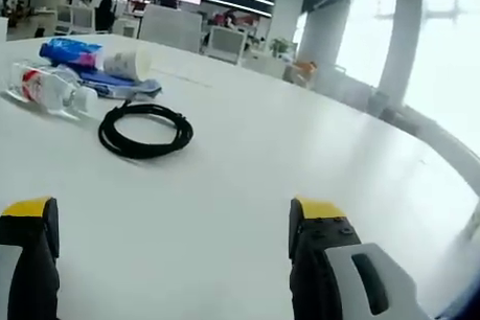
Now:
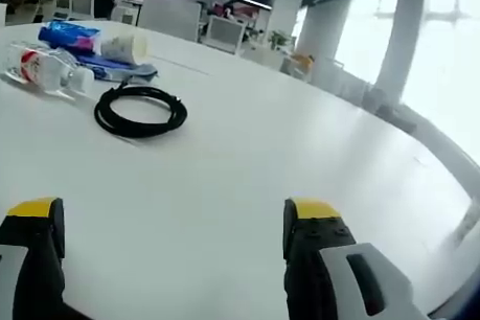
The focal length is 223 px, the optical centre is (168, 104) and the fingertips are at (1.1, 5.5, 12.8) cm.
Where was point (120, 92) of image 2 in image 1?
[124, 110]
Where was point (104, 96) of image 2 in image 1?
[108, 115]
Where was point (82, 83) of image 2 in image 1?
[85, 102]
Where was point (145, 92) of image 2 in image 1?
[150, 110]
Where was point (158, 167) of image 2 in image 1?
[164, 188]
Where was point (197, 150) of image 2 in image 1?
[201, 166]
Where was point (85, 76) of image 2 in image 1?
[88, 96]
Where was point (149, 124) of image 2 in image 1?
[154, 145]
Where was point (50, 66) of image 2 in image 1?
[52, 85]
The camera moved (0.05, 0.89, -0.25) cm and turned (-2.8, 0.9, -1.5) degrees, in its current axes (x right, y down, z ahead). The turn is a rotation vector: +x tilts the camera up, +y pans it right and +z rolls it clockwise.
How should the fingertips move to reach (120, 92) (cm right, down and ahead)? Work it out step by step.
Same point in image 1: (124, 110)
Lens distortion: small
Without the rotation = (124, 110) rotated by (2.8, -0.9, 1.5) degrees = (120, 98)
Shift in y = 98 - 92 = 6 px, too small to triangulate
Depth ≈ 32.6 cm
Right of the camera = (x - centre x) × depth / focal length = (120 - 168) × 32.6 / 223 = -7.0 cm
Down from the camera = (y - centre y) × depth / focal length = (92 - 104) × 32.6 / 223 = -1.8 cm
Offset = (right, down, depth) - fingertips = (-7.0, -1.8, 32.6) - (1.1, 5.5, 12.8) = (-8.1, -7.3, 19.8) cm
Between the fingers? no
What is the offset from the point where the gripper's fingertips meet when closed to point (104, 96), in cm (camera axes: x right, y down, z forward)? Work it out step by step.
Same point in image 1: (108, 115)
Lens distortion: small
Without the rotation = (108, 115) rotated by (2.8, -0.9, 1.5) degrees = (104, 102)
Shift in y = 102 - 96 = 6 px, too small to triangulate
Depth ≈ 29.0 cm
Right of the camera ≈ -8.6 cm
Down from the camera ≈ -1.1 cm
Offset = (right, down, depth) - fingertips = (-8.6, -1.1, 29.0) - (1.1, 5.5, 12.8) = (-9.7, -6.6, 16.2) cm
Between the fingers? no
